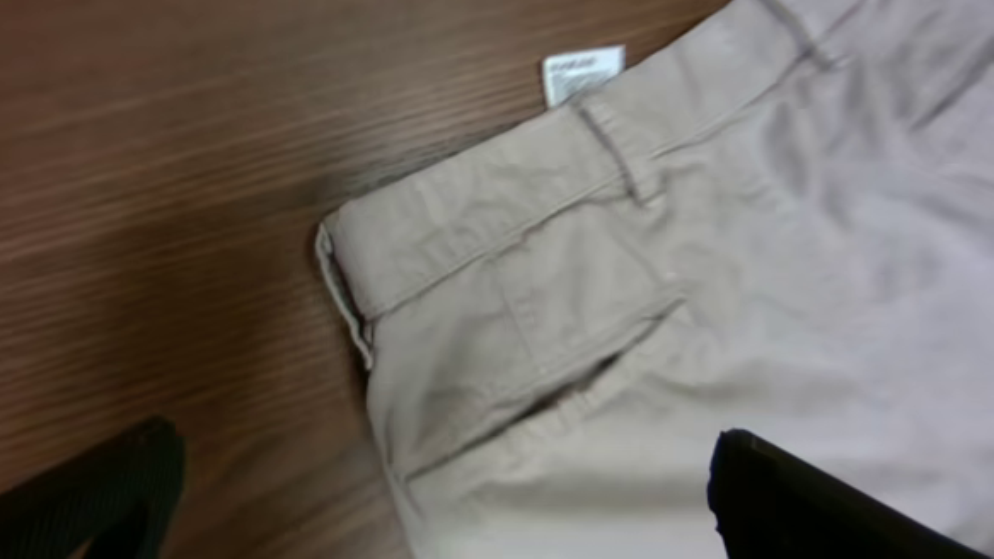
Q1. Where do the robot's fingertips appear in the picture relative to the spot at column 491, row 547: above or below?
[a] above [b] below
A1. a

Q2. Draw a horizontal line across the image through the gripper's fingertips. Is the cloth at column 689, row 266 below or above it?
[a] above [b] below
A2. a

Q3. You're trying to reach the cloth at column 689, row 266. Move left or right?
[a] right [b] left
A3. a

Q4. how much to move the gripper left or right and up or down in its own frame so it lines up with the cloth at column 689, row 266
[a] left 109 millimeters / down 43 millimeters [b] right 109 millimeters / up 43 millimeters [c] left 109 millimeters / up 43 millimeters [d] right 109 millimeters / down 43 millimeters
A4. d

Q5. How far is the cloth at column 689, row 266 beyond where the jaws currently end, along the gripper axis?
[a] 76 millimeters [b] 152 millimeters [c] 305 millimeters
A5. b

